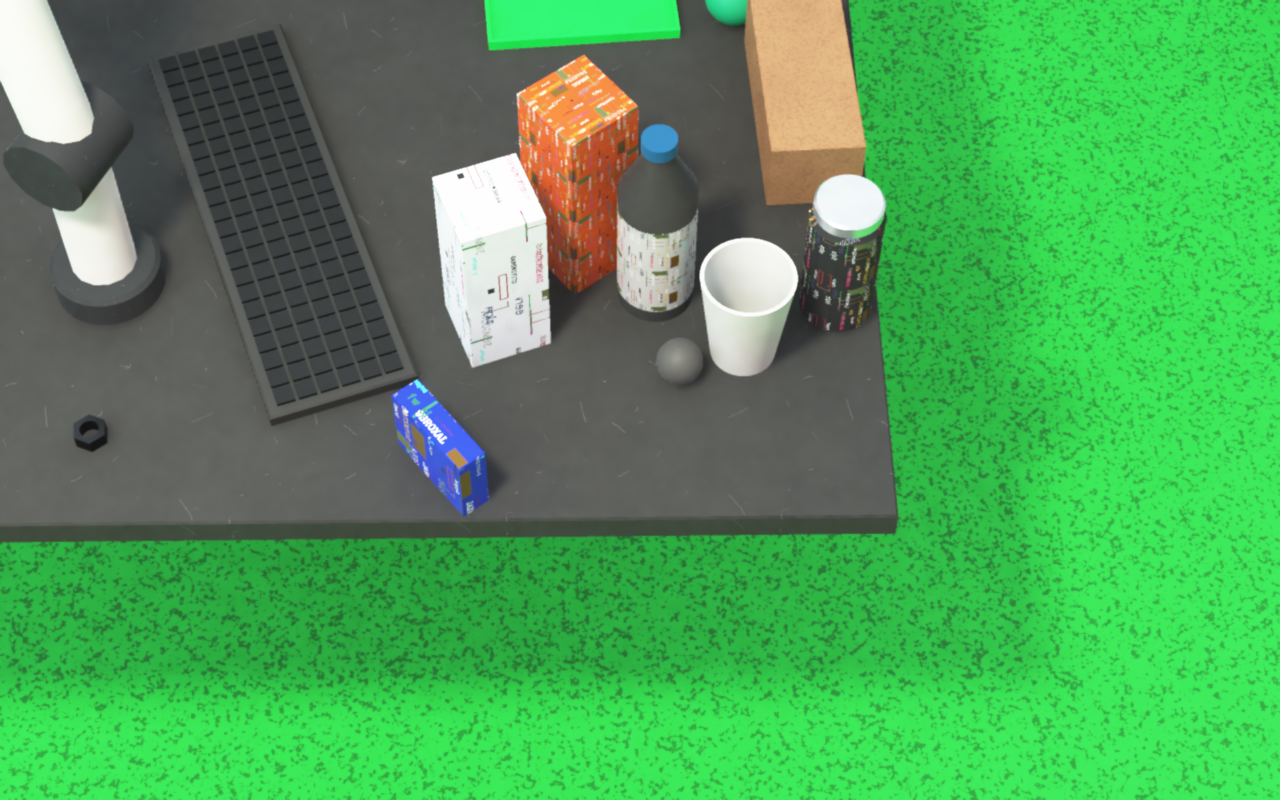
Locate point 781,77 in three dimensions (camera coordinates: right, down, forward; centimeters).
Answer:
(12.7, -29.0, 200.5)

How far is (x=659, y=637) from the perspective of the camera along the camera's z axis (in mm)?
2542

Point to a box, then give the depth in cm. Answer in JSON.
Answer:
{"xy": [493, 259], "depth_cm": 180.5}

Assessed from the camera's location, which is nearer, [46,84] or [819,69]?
[46,84]

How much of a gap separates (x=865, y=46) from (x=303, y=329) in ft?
4.445

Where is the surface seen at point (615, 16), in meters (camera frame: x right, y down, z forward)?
(-0.024, -0.369, 2.145)

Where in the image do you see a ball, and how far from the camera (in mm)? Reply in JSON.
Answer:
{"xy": [679, 361], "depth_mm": 1879}

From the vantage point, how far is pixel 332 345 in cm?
190.7

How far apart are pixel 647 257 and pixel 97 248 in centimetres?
46.4

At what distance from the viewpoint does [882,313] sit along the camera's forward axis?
280.2 cm

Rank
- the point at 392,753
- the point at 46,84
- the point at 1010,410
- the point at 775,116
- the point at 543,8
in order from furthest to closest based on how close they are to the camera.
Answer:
the point at 1010,410 > the point at 392,753 > the point at 543,8 > the point at 775,116 > the point at 46,84

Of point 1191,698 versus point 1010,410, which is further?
point 1010,410

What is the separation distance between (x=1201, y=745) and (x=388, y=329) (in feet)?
3.615

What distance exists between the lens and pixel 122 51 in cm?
211.6

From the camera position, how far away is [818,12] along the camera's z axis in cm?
205.1

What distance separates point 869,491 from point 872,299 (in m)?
0.181

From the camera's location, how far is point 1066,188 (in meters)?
2.919

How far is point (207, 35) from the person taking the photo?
83.82 inches

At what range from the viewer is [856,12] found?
309.1 centimetres
